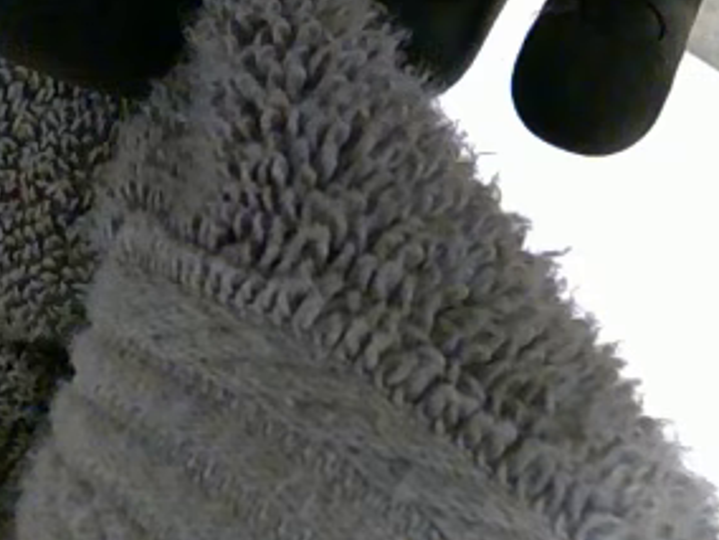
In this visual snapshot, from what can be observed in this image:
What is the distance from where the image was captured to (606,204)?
42.4cm

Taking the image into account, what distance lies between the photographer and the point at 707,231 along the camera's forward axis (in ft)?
1.466

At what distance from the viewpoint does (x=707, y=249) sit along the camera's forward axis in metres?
0.439

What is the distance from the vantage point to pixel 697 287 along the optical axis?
417mm
